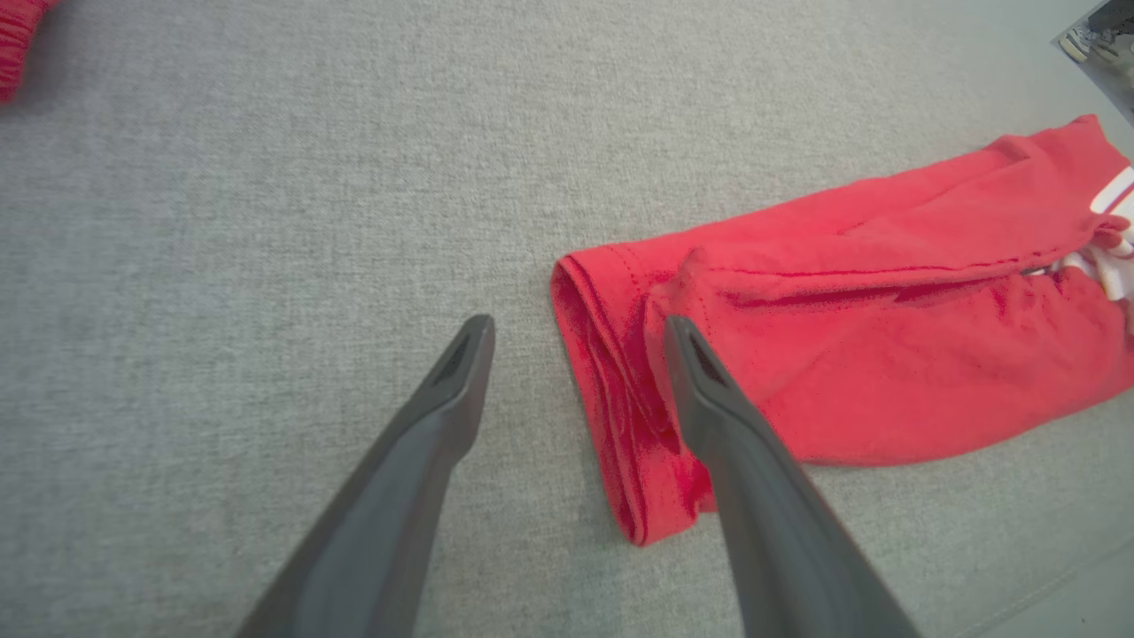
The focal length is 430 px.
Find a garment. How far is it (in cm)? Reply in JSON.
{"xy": [904, 351], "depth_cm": 16.2}
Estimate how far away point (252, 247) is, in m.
0.122
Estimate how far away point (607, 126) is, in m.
0.173
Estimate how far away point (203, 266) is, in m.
0.117
